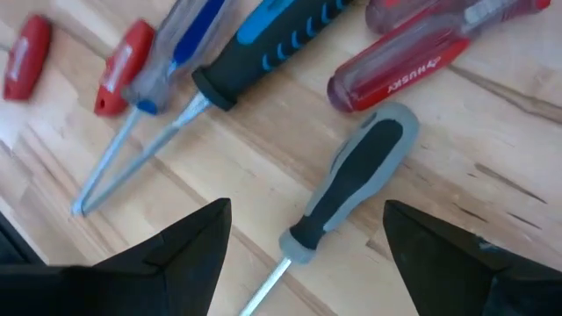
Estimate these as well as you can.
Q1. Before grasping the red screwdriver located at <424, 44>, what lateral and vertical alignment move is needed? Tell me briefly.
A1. Move 2.3 in to the right and 2.4 in up.

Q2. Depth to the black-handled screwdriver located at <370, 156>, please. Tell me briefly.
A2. It's about 5.6 in away.

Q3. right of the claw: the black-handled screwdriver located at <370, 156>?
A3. Yes

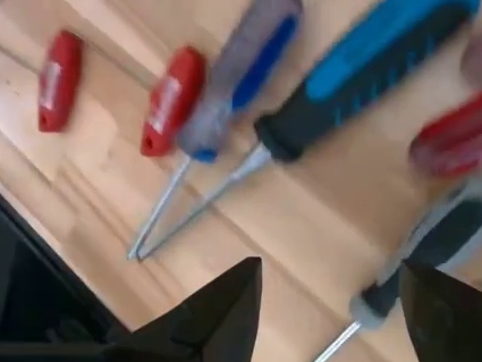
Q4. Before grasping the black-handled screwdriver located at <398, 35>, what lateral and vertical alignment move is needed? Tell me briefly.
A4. Move 1.3 in to the right and 2.7 in up.

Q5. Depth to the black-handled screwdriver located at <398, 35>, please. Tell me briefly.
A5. It's about 6.2 in away.

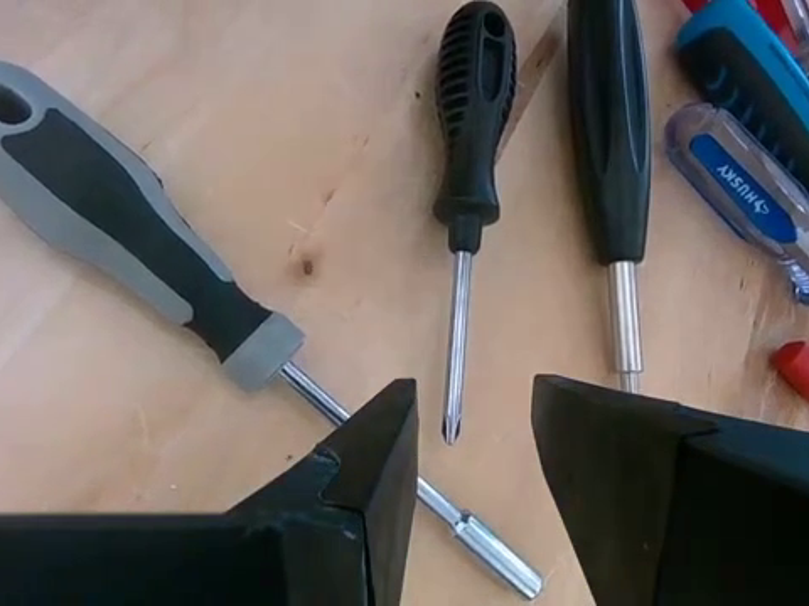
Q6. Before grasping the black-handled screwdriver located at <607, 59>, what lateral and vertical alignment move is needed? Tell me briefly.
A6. Move 2.3 in to the right and 2.9 in up.

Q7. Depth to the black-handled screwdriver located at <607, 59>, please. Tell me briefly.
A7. It's about 8.1 in away.

